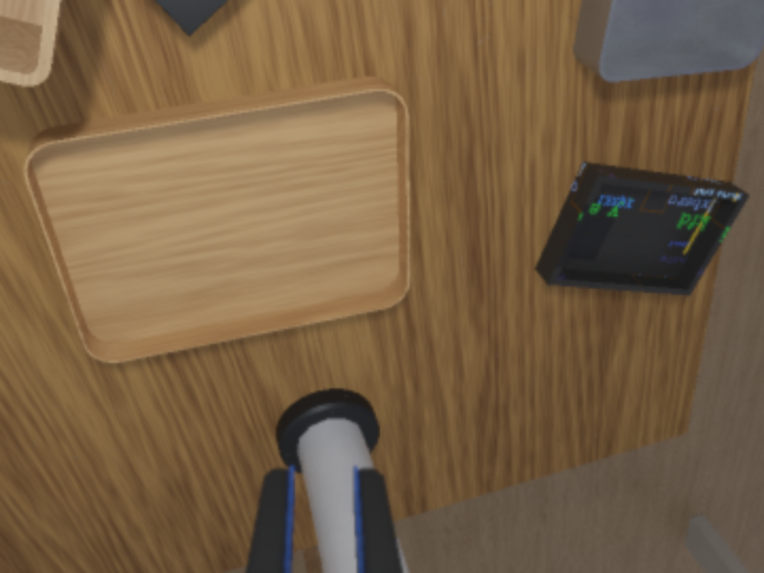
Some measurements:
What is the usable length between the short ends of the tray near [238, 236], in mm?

237

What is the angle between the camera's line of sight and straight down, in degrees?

40

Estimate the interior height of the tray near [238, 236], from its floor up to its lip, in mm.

21

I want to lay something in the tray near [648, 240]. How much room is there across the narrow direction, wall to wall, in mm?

84

